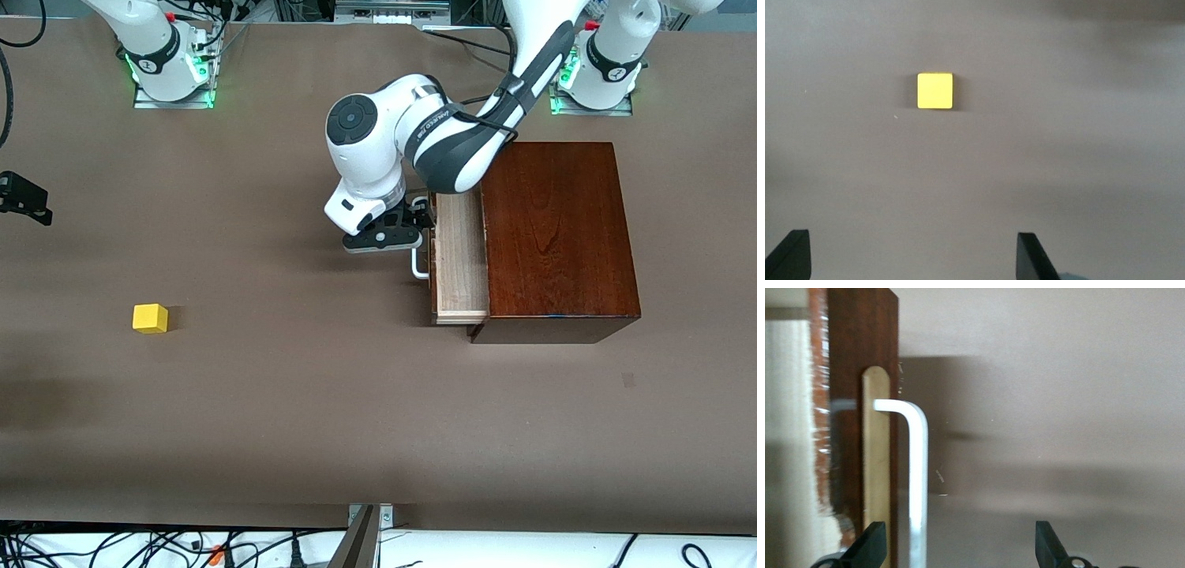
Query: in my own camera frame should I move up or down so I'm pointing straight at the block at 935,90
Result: Up, toward the block at 935,90.
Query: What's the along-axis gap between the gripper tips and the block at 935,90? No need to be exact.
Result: Approx. 344 mm.
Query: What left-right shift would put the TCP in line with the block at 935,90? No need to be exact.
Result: 8 mm to the right, approximately.
